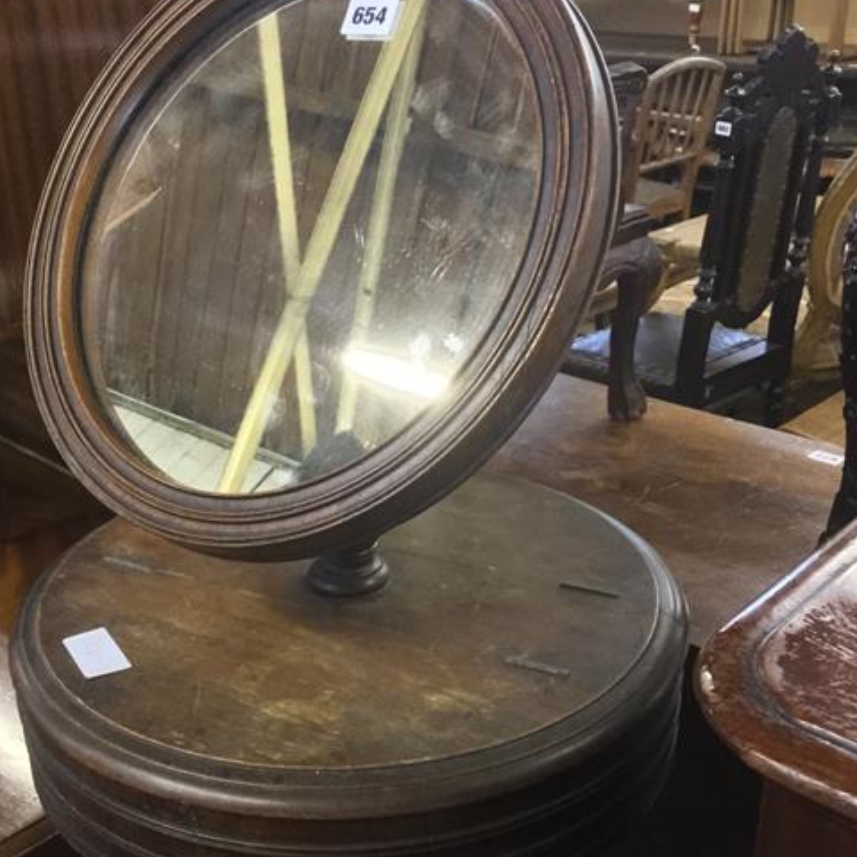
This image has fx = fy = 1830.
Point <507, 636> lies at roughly 1.167 meters from the camera.
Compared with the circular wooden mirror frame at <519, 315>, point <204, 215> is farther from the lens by 0.195 meters.
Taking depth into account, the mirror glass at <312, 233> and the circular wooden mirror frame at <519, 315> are 0.199 meters apart.
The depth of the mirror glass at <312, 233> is 1.187 meters.
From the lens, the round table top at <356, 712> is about 1.108 meters away.
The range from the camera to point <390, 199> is 1.153 meters.
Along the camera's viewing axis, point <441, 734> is 1.082 meters out.
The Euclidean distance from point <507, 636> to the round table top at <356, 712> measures 0.120 meters.
